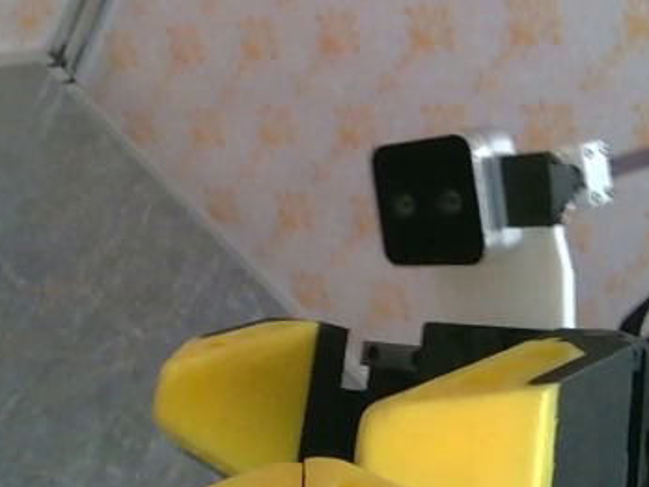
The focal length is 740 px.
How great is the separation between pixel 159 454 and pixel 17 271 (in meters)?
0.188

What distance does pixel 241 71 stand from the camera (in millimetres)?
787

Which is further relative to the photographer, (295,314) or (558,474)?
(295,314)

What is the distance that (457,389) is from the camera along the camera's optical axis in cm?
15.1

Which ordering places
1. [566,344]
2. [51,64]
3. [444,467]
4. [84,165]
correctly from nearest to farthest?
1. [444,467]
2. [566,344]
3. [84,165]
4. [51,64]

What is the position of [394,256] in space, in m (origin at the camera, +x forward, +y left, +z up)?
(0.248, -0.023, -0.004)

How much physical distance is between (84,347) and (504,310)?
16.58 inches

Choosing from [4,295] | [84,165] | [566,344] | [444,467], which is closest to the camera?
[444,467]

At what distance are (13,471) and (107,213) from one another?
28.2cm

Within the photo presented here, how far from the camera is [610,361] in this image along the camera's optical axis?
16.2cm

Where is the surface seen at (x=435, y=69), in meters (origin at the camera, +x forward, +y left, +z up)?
(0.693, -0.104, 0.164)

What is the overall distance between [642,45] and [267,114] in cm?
37.1

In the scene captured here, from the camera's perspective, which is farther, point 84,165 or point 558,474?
point 84,165

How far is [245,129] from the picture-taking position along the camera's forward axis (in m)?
0.808

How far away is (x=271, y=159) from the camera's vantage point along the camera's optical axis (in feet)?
2.641

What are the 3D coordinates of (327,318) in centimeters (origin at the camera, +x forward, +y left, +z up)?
(83.5, -0.2, -8.4)

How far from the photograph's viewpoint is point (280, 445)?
0.748 feet

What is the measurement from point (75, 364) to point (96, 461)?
0.082 metres

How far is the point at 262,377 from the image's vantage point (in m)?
0.223

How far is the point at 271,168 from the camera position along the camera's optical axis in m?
0.809

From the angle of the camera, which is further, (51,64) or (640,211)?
(51,64)

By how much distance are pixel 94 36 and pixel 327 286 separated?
0.405m

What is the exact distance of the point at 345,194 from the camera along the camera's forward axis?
0.776 m
